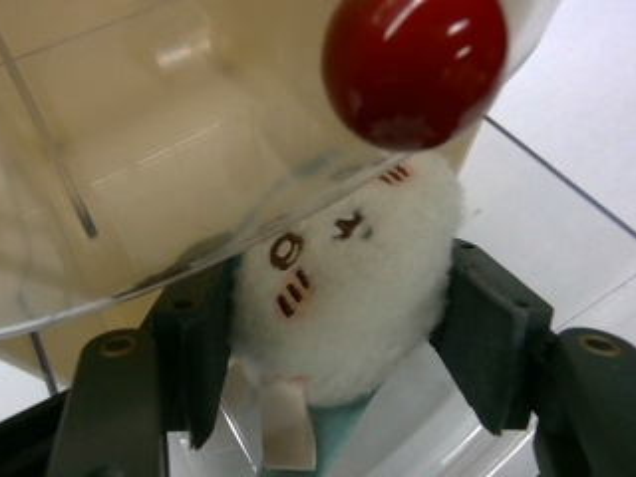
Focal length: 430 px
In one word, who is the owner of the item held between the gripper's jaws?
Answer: Unknown
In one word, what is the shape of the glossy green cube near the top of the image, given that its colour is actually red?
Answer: Round
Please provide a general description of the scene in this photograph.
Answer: A dark gripper holds a fluffy white plush toy with an embroidered face. A transparent, curved object and a glossy red ball-like object are in front of it, partly blocking the view. The background includes a pale surface crossed by dark lines.
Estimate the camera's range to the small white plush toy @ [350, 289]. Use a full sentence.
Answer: The distance from the camera to the small white plush toy @ [350, 289] comes out to 73 mm.
